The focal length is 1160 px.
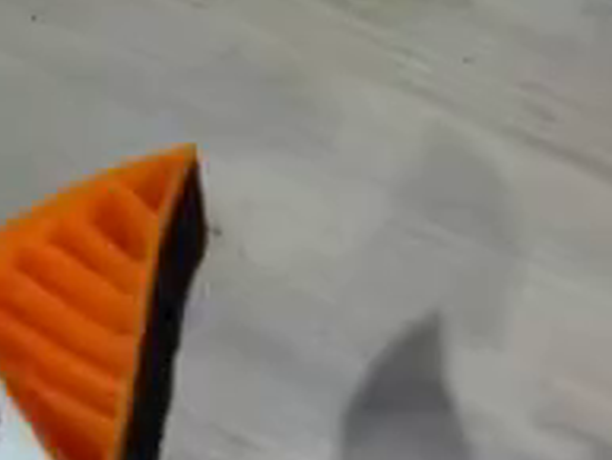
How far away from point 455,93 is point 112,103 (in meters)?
0.130

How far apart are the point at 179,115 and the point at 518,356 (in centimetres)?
15.6

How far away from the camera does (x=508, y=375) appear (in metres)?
0.414

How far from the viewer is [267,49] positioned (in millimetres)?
448

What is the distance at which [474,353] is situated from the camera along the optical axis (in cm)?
41.8

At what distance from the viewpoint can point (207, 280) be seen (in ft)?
1.434

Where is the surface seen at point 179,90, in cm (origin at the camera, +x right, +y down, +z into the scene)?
(-4.7, -5.4, 45.1)

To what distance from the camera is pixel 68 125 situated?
455 millimetres

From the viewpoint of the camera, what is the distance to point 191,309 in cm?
43.6

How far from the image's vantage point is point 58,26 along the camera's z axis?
46.3cm

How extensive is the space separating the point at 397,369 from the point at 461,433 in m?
0.032

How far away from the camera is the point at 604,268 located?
0.414 meters

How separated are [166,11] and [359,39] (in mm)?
76

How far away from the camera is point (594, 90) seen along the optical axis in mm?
425

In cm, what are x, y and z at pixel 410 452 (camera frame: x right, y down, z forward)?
(3.8, 7.8, 41.6)

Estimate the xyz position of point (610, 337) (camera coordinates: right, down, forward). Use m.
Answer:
(0.109, 0.039, 0.410)
